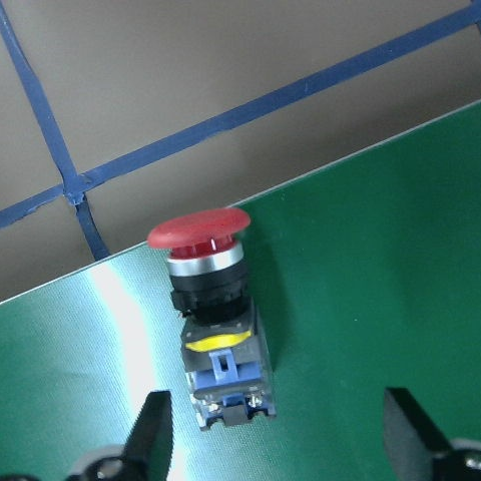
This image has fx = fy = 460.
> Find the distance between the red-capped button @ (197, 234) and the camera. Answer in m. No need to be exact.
Somewhere near 0.17 meters.
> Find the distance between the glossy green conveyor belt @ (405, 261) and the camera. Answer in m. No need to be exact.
Somewhere near 0.19 meters.
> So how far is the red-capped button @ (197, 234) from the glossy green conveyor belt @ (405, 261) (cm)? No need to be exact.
They're about 9 centimeters apart.
